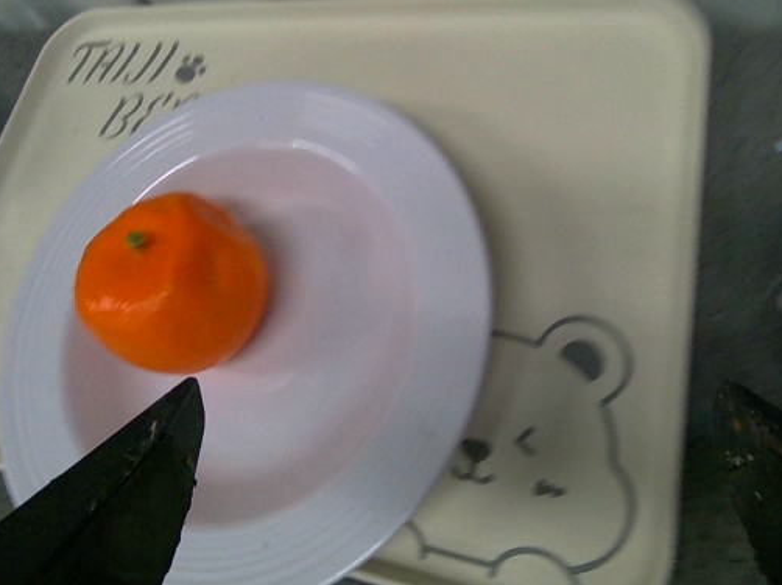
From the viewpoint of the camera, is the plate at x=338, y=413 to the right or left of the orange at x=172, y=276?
Right.
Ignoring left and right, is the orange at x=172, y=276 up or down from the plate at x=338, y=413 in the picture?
Up.
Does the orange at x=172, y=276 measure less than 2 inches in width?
No.
